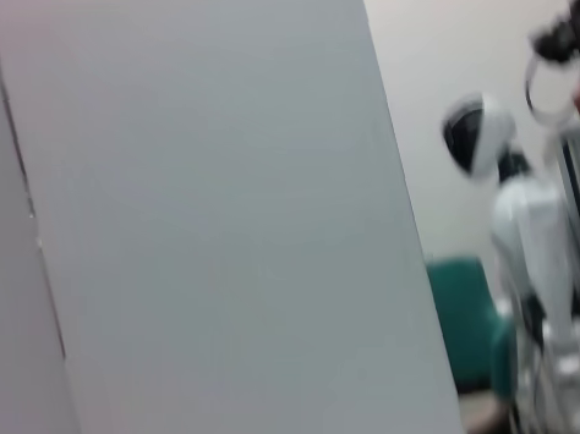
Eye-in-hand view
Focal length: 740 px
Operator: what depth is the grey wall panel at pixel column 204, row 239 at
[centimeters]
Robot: 77.3cm.
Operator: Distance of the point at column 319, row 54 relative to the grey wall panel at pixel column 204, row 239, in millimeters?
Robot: About 222mm apart.
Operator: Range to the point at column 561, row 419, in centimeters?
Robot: Close to 172.3cm.
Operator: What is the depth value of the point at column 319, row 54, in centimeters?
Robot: Approximately 75.7cm.
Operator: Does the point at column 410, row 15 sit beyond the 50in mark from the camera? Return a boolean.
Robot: True
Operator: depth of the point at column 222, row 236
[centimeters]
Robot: 77.0cm, roughly.
